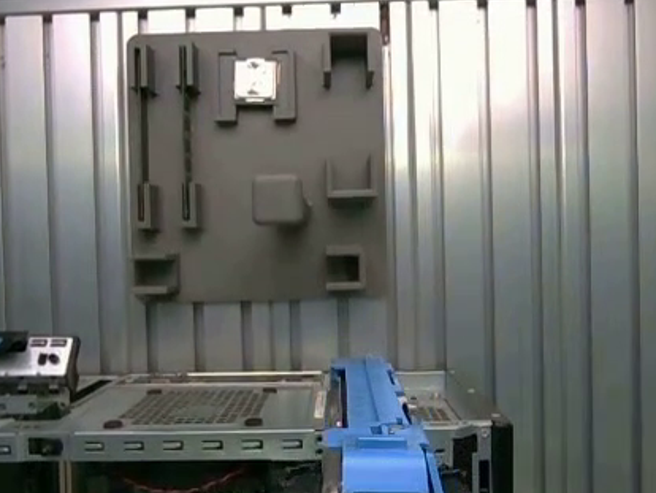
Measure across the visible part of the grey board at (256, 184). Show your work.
Actual size ≈ 21.4 cm
Edge pixels: (253, 34), (259, 301)
Size in pixels = √((259 - 253)² + (301 - 34)²) = 267 px
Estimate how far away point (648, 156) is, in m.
0.509
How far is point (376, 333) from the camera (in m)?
0.514
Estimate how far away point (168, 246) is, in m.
0.504
